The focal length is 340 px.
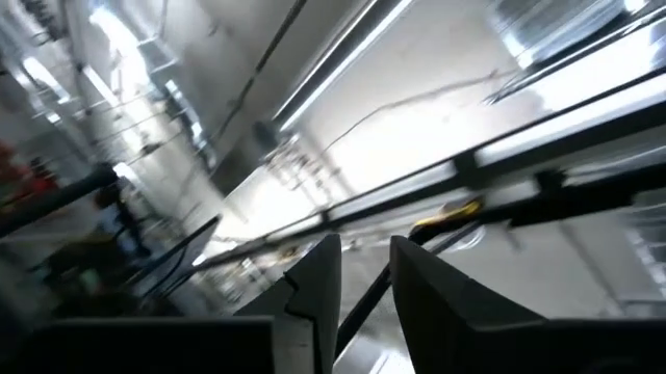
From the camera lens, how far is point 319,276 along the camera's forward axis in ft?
0.246

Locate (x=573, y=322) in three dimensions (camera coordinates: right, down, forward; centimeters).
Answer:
(2.6, 1.4, 3.6)

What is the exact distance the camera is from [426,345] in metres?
0.076

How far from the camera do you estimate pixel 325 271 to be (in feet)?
0.257

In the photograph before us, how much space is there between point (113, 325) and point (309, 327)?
0.094ft

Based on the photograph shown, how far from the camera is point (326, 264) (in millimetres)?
83

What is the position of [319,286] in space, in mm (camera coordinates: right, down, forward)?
(-3, 20, 71)

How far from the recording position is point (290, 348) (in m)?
0.041

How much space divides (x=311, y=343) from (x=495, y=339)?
2.8 centimetres

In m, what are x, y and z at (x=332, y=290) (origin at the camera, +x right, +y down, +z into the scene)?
(-0.001, 0.023, 0.077)

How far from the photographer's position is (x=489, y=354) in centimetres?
5.1

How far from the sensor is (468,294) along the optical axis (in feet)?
0.220

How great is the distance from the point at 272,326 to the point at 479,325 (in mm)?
38

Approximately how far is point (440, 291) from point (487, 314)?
0.011m

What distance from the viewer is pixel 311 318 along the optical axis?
0.192ft

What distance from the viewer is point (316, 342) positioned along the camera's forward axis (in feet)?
0.197
